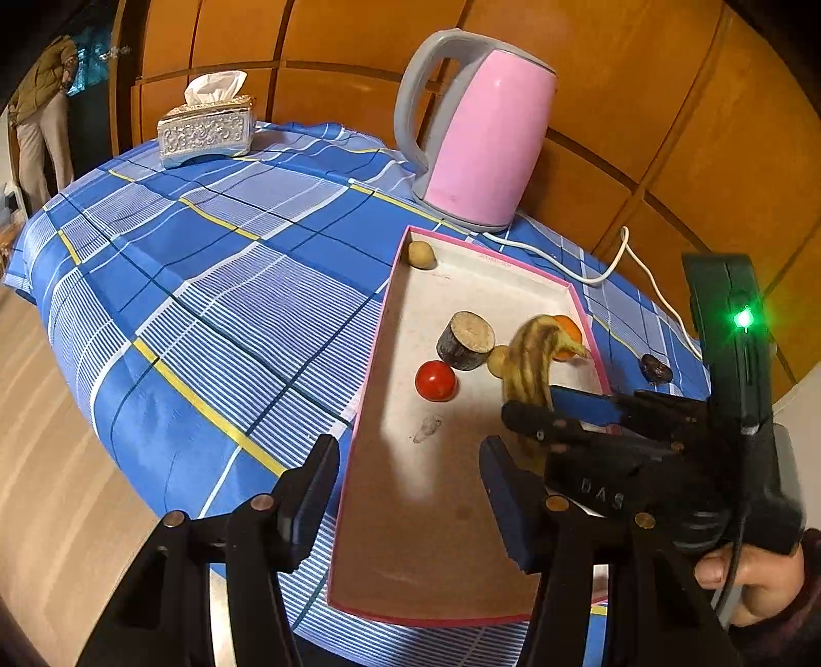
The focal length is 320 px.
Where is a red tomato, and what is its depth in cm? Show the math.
Location: (434, 380)
Endpoints: (414, 380), (456, 380)
Apparent size = 456 - 414 = 42 px
True size ≈ 2.6 cm
Depth = focal length × true size / apparent size = 320 × 2.6 / 42 = 19.8 cm
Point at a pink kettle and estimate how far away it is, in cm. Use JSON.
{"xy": [474, 165], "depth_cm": 30.3}
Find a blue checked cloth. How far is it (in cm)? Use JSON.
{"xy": [209, 302], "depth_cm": 20.5}
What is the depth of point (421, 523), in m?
0.157
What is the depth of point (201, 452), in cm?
14.7
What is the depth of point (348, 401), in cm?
19.2
